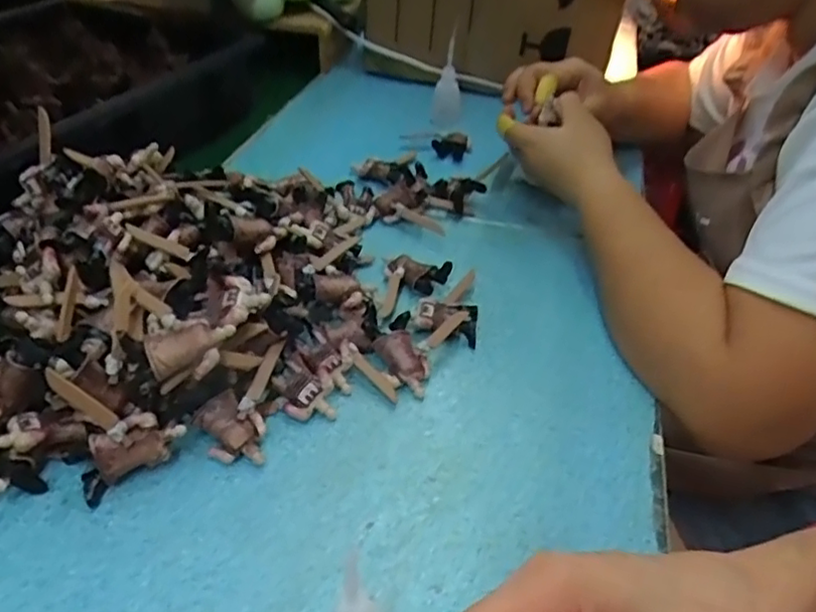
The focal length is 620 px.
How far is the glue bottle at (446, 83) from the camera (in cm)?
71.7
